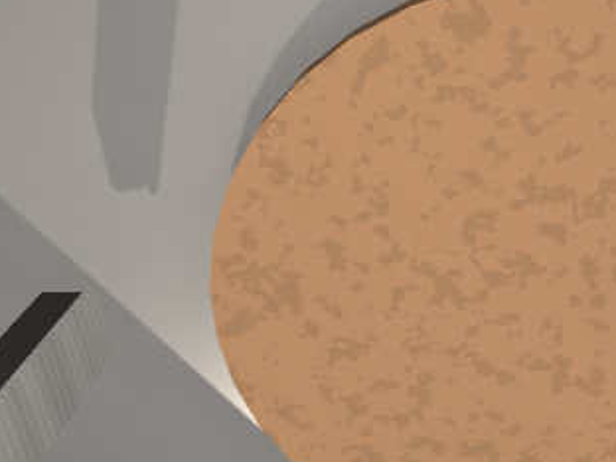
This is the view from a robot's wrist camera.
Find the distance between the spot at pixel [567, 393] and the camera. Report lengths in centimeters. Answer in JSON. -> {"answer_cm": 10.5}
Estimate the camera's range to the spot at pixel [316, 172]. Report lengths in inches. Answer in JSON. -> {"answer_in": 3.7}
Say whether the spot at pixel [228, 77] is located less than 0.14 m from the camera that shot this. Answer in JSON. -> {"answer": true}
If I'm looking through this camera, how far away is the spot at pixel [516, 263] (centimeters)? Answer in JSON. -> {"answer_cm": 9.6}
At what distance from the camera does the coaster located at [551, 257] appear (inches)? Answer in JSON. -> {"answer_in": 3.7}
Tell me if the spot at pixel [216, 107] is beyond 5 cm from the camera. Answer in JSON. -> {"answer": true}
